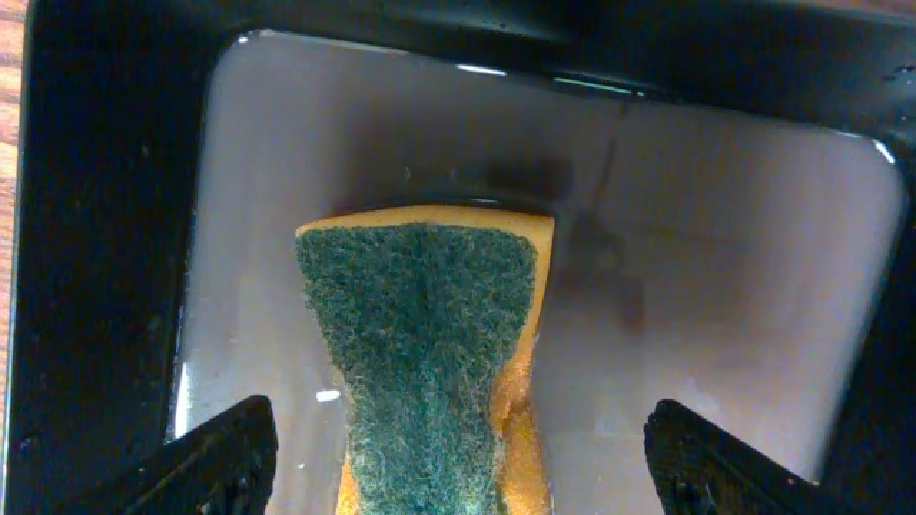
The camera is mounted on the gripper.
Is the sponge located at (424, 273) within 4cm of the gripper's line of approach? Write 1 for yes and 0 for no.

1

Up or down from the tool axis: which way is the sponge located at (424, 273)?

up

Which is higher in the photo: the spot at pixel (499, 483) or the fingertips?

the fingertips

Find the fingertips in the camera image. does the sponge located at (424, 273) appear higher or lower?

higher

